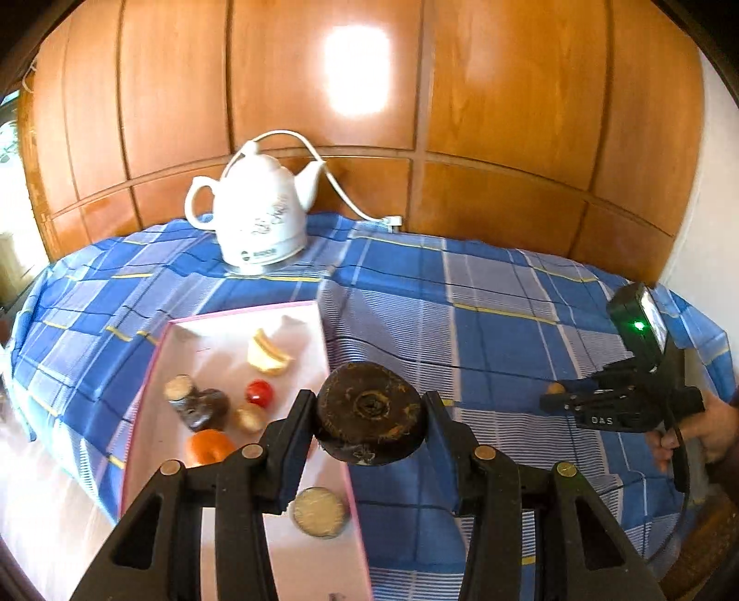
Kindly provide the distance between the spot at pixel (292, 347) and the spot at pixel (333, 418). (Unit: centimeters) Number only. 21.0
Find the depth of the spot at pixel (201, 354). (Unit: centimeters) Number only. 28.4
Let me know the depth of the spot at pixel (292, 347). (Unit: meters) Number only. 0.296
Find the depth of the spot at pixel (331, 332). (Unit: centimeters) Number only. 30.4
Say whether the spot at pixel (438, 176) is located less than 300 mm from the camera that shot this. nope
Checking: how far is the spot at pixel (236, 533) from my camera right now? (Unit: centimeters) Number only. 4.3
